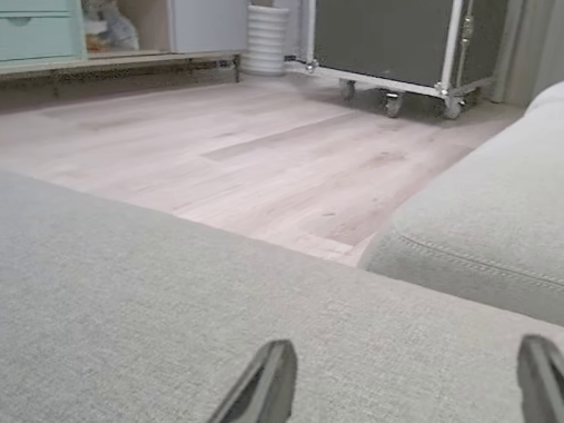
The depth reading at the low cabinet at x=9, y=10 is 2.17 m.
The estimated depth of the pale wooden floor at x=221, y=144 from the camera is 2.08 m.
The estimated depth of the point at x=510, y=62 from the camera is 3.35 m.
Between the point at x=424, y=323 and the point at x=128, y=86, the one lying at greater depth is the point at x=128, y=86.
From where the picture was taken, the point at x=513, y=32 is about 3.30 m away.
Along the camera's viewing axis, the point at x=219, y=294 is 0.32 m out.
